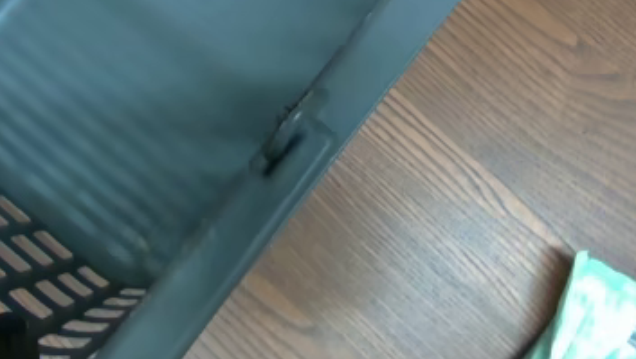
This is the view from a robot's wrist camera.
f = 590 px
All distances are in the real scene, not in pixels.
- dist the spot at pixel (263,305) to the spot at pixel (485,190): 17.7 centimetres
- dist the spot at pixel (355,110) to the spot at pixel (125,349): 7.7 centimetres
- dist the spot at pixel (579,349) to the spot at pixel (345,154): 20.3 centimetres
